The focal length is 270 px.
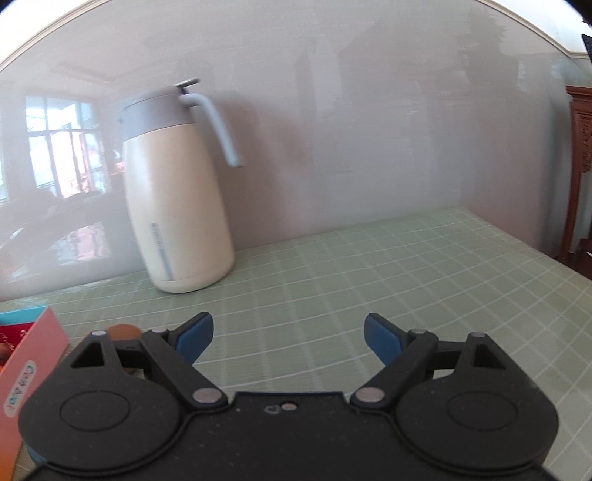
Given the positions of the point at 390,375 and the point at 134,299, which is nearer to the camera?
the point at 390,375

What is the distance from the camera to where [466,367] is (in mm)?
62

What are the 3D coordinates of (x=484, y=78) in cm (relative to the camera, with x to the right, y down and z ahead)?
(43.5, -38.5, 40.8)

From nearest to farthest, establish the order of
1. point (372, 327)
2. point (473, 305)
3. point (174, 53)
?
point (372, 327)
point (473, 305)
point (174, 53)

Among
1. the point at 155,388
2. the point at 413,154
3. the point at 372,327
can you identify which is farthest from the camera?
the point at 413,154

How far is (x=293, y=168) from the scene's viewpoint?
1.426ft

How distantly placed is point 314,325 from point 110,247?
1.320 feet

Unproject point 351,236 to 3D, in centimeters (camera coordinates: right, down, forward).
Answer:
(9.6, -2.3, 42.2)

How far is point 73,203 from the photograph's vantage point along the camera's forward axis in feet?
1.272

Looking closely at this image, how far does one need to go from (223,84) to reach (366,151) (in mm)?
263

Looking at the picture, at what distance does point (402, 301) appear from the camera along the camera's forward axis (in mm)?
265

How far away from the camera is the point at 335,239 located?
0.420 metres

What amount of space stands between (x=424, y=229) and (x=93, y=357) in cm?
45.0

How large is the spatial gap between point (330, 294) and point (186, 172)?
0.711ft

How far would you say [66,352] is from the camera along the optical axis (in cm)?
23.8

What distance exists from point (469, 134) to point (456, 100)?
0.078 m

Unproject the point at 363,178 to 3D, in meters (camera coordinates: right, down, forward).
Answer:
(0.129, -0.127, 0.459)

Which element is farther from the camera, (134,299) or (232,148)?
(134,299)

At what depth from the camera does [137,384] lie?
55mm

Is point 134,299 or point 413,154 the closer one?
point 134,299

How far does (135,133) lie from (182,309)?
0.732 ft

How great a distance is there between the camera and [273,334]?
25.2 centimetres

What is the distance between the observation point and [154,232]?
303 millimetres
